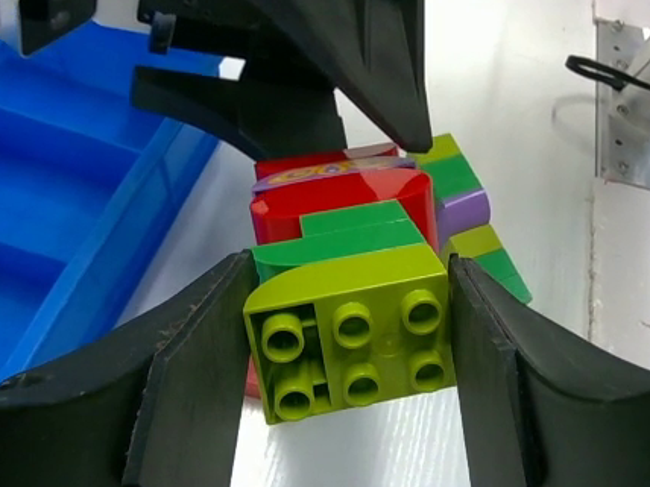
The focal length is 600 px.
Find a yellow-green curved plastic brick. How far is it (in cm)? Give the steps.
Pixel: (369, 314)
Endpoints: (337, 258), (368, 404)
Apparent span = √((368 - 337)² + (404 - 258)²) = 149 px
Real span ≈ 3.5 cm
Distance from the camera = focal length × real span / apparent span = 600 × 3.5 / 149 = 14.1 cm
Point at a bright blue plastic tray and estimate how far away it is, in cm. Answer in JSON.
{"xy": [35, 190], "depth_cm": 41.0}
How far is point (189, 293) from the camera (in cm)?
11.7
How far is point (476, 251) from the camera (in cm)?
38.3
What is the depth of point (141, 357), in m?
0.09
